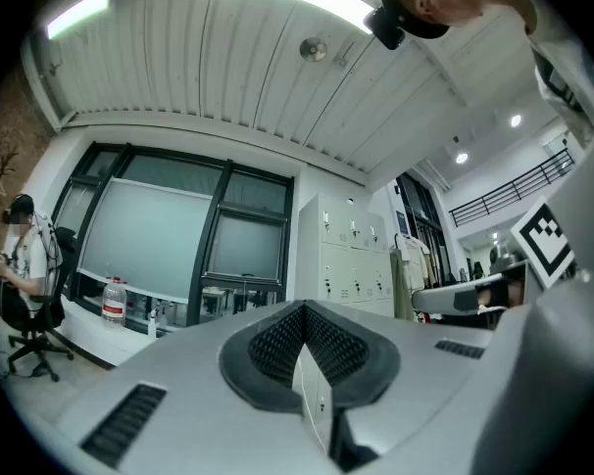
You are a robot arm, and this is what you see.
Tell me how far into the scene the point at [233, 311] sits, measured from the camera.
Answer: 143.7cm
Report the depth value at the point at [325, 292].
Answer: 97.3cm
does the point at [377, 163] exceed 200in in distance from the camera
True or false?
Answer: false
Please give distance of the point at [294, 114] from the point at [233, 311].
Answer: 235.6cm
